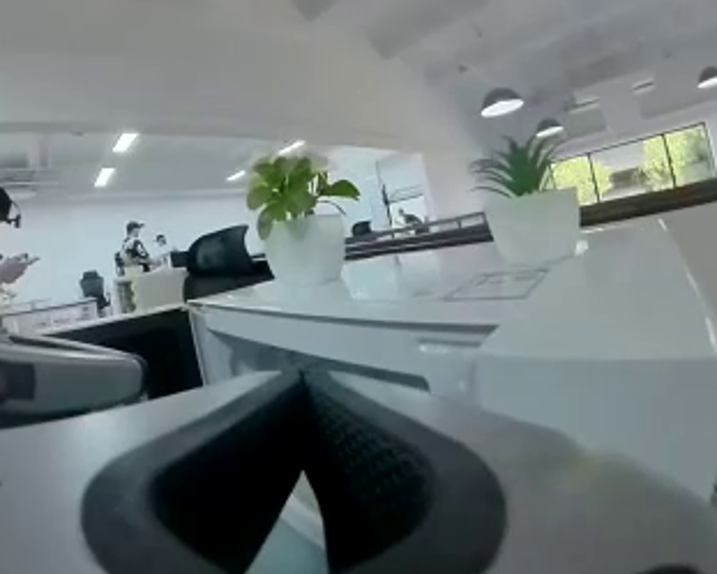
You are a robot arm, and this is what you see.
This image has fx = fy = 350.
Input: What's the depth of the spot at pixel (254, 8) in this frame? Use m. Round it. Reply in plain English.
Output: Measured from the camera, the spot at pixel (254, 8) is 2.71 metres away.
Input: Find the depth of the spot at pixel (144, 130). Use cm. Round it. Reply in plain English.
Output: From the lens, the spot at pixel (144, 130) is about 232 centimetres away.
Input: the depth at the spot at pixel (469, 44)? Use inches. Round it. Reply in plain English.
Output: The z-distance from the camera to the spot at pixel (469, 44) is 147 inches.
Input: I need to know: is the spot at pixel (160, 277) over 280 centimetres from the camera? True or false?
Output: false
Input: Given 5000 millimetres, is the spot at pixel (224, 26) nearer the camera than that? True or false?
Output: true
